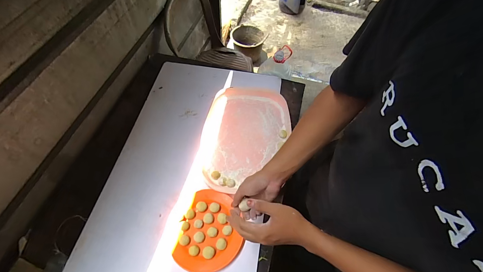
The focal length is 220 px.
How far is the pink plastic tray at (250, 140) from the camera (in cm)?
79.9
